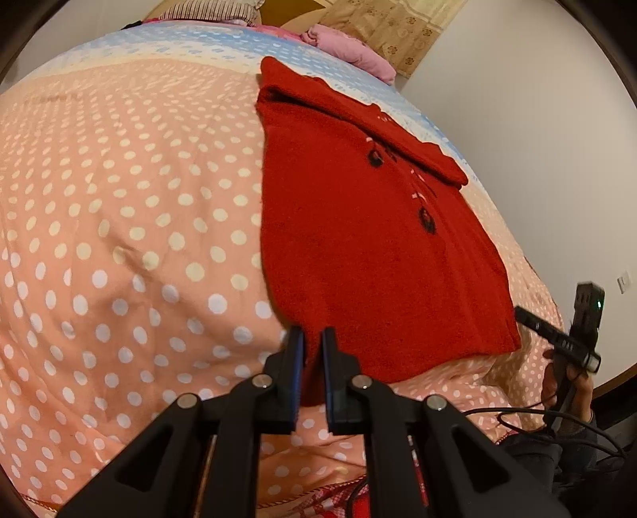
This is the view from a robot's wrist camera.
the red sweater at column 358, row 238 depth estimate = 17 centimetres.
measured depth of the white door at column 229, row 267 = Not in the image.
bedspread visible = Yep.
